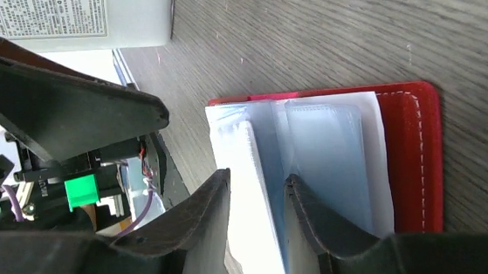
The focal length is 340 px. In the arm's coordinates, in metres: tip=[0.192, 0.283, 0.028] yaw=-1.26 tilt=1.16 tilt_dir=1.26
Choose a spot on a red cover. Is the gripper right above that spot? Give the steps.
Red cover: at (409, 105)
Spot straight below the gripper: (262, 177)
Error right in the image ~ 0.062 m
Error up in the image ~ 0.044 m
Image right, in the arm's axes = (cos(yaw), sin(yaw)) = (cos(-1.26), sin(-1.26)) = (0.306, -0.952)
Image up, in the arm's axes = (-sin(yaw), cos(yaw)) = (0.952, 0.306)
Move = error right * image right + error up * image up = 0.062 * (0.306, -0.952) + 0.044 * (0.952, 0.306) = (0.061, -0.046) m
Target = tip + move = (0.192, 0.283) + (0.061, -0.046) = (0.253, 0.237) m
Length of the move = sqrt(0.061**2 + (-0.046)**2) = 0.076 m
Lined up (within 0.02 m)? 0.076 >= 0.02, so no
